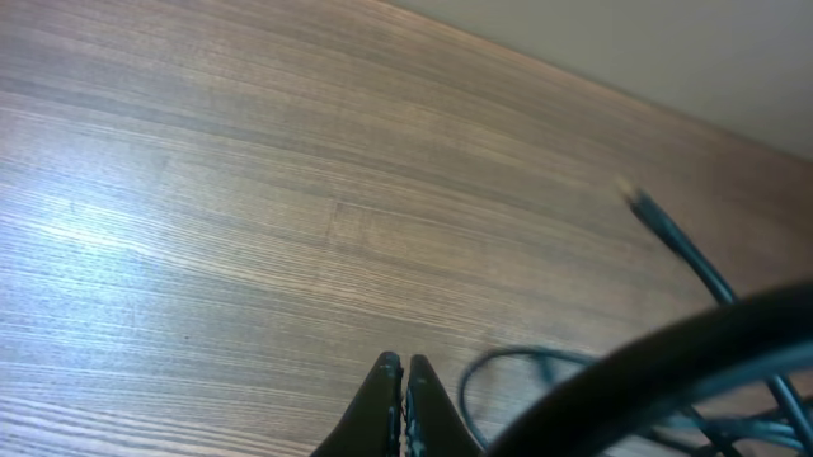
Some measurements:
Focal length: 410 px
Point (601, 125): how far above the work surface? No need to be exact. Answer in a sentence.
Its height is 0 mm.
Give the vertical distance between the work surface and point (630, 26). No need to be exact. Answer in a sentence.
It's 89 mm up.
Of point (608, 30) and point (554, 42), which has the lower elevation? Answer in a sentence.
Point (554, 42) is lower.
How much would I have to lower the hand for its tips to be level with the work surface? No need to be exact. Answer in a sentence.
I'd estimate 299 mm.
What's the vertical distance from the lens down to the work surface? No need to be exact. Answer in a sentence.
The camera is at 396 mm.
